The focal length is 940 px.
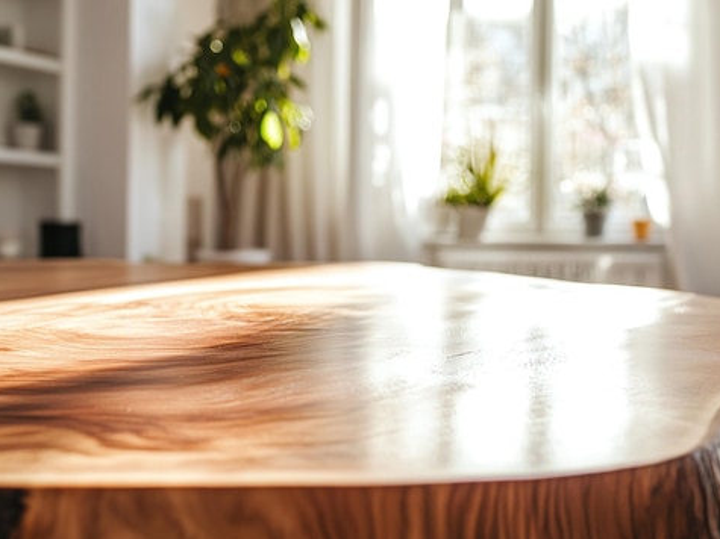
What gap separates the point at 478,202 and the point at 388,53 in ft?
2.64

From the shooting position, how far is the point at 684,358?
0.60 metres

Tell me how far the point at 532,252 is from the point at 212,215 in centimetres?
167

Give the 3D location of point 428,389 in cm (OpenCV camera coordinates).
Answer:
(3, 6, 48)

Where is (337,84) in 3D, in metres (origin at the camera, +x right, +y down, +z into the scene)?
(-0.11, -0.90, 4.54)

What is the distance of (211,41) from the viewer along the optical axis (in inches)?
161

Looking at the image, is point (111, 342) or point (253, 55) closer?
point (111, 342)

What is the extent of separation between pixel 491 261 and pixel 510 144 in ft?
2.21

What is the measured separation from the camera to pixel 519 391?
475 mm

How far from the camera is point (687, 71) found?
404 centimetres

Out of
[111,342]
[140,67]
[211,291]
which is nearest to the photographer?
[111,342]

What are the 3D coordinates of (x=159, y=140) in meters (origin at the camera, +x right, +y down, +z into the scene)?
(-0.91, -0.59, 4.27)

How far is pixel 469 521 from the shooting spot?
1.03ft

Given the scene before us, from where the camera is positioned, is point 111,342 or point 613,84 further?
point 613,84

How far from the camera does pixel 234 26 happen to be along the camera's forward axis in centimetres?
422

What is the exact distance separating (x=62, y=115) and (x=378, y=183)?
1442mm

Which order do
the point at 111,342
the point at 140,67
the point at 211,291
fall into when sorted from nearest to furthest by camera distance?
1. the point at 111,342
2. the point at 211,291
3. the point at 140,67

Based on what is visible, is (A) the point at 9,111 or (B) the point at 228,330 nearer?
(B) the point at 228,330

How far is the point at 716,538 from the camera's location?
13.5 inches

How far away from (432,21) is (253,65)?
2.86 ft

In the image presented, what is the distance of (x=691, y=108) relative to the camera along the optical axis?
4055 millimetres

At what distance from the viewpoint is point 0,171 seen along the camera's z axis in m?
4.20

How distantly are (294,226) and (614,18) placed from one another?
1.82 metres
